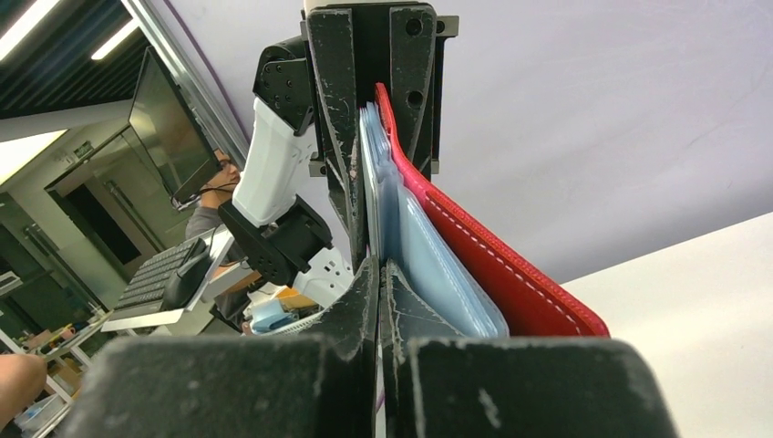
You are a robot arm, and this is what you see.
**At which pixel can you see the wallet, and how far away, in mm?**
[493, 265], 113 mm

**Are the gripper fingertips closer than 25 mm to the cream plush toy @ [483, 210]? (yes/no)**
I can't answer that: there isn't a cream plush toy in the photo.

